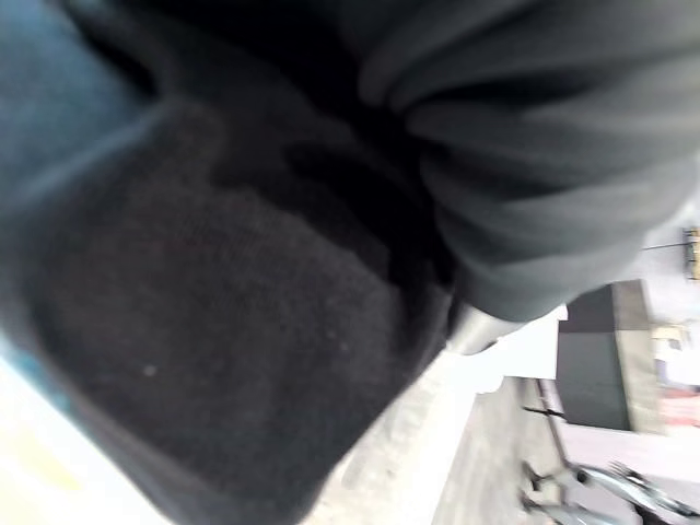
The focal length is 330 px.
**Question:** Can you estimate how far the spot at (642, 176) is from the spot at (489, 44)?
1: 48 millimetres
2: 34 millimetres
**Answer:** 1

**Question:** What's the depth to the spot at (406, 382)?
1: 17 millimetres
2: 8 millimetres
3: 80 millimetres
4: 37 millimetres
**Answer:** 3

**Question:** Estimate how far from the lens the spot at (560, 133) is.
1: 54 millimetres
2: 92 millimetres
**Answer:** 1

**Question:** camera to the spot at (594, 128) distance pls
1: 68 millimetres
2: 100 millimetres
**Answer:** 1

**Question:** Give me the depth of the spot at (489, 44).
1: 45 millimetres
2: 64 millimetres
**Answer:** 2

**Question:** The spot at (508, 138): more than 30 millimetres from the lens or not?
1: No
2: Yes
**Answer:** 2

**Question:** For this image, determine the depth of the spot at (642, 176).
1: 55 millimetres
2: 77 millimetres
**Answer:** 2

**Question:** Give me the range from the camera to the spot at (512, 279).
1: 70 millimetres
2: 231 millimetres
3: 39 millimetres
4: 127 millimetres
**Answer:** 1

